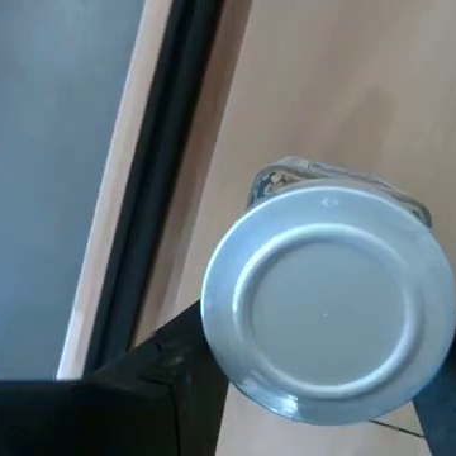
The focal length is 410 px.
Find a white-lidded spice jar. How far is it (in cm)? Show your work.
Location: (328, 302)
Endpoints: (219, 243), (445, 356)
Span in the image = sqrt((445 - 219)**2 + (356 - 243)**2) = 253 px
Actual span ~ 4.4 cm
Distance from the camera = focal length * actual span / span in the image = 410 * 4.4 / 253 = 7.1 cm
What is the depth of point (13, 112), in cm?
24.5
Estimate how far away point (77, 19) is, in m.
0.232
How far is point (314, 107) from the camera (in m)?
0.180
